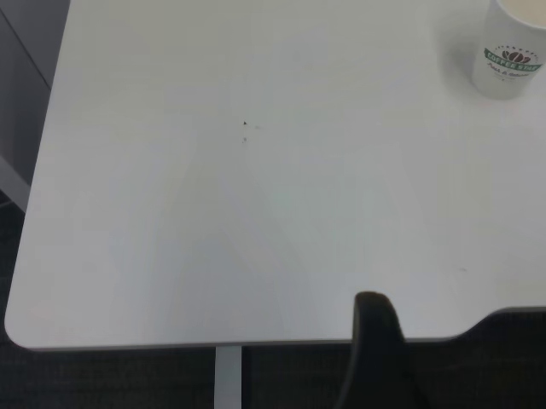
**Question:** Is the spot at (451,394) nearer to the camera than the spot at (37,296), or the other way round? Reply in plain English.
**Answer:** In the depth comparison of the spot at (37,296) and the spot at (451,394), the closer one is the spot at (37,296).

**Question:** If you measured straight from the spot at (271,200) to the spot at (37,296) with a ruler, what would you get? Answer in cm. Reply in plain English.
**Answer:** The vector from the spot at (271,200) to the spot at (37,296) has a length of 24.1 centimeters.

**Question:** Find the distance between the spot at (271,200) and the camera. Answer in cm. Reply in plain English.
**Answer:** The spot at (271,200) appears at a camera distance of 53.8 centimeters.

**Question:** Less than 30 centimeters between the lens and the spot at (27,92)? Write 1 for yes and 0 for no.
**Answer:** 0

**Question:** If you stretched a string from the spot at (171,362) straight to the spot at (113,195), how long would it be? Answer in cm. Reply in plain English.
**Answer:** The direct distance between the spot at (171,362) and the spot at (113,195) works out to 80.3 centimeters.

